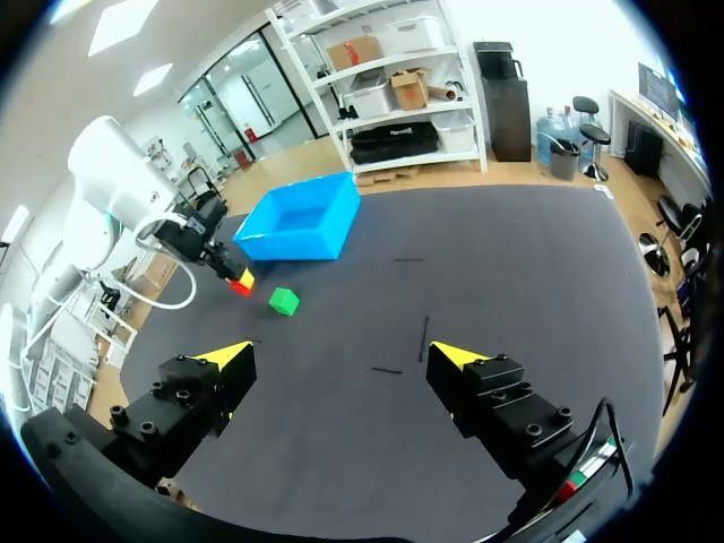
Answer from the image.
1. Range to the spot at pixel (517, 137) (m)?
1.29 m or so.
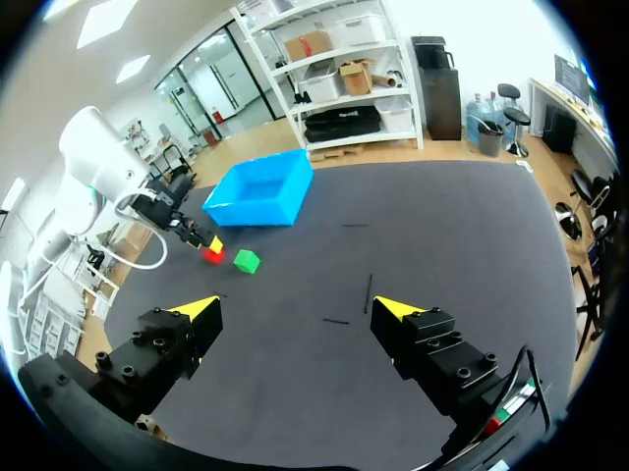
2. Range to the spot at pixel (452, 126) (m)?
1.32 m or so.
